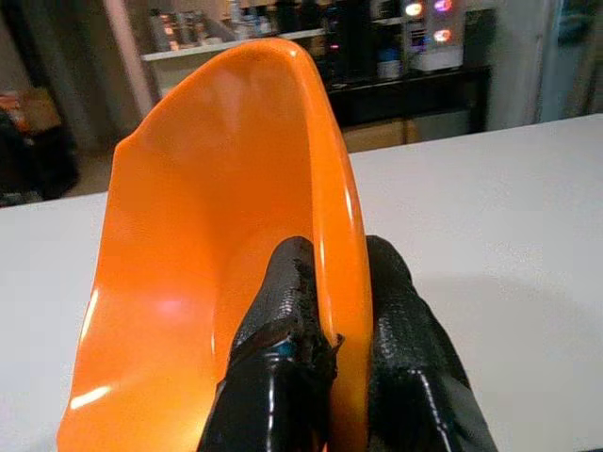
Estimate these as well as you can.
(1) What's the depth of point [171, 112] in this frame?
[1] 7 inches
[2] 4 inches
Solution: [1] 7 inches
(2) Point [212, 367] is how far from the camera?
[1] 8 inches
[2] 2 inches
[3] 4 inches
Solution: [1] 8 inches
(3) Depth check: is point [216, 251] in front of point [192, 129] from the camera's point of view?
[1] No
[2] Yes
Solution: [1] No
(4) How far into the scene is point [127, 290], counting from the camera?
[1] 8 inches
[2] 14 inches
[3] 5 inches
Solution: [1] 8 inches
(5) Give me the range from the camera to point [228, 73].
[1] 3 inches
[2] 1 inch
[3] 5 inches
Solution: [3] 5 inches
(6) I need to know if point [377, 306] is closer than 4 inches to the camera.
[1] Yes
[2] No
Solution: [1] Yes
